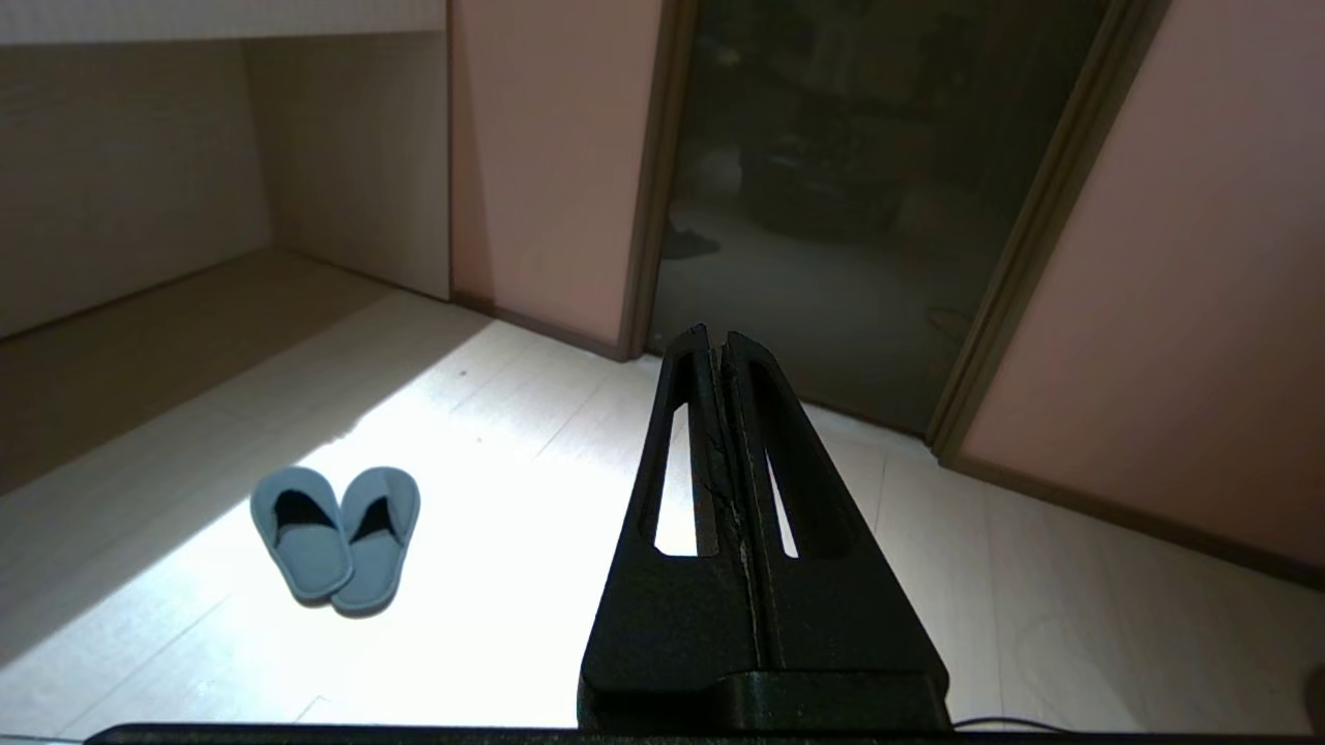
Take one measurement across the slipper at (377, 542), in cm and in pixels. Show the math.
Physical span ≈ 8.8 cm
Edge pixels: (347, 535), (406, 550)
Span in the image = √((406 − 347)² + (550 − 535)²) = 61 px
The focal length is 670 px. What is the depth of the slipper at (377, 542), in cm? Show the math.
Depth = focal length × physical span ÷ span in the image = 670 × 8.8 ÷ 61 = 96.7 cm
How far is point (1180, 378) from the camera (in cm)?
113.5
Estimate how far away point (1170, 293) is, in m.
1.08
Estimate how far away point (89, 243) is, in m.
1.30
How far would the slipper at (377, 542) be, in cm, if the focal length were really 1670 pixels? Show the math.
Depth = focal length × physical span ÷ span in the image = 1670 × 8.8 ÷ 61 = 240.9 cm
